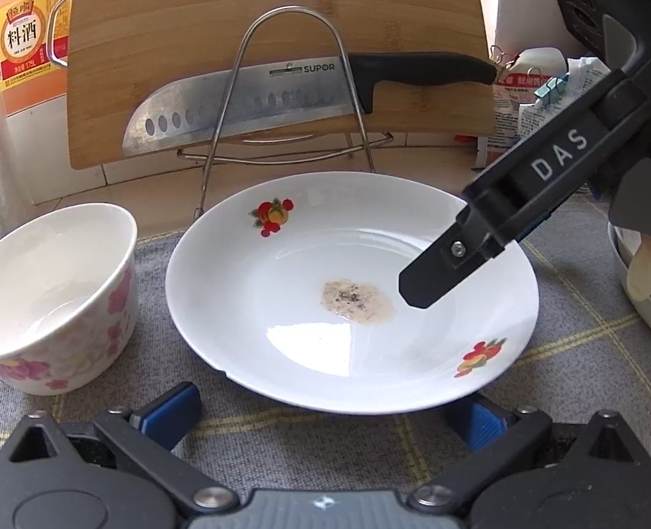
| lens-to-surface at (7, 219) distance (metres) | 0.258 |
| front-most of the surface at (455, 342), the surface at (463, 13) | surface at (455, 342) |
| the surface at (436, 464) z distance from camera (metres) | 0.122 |
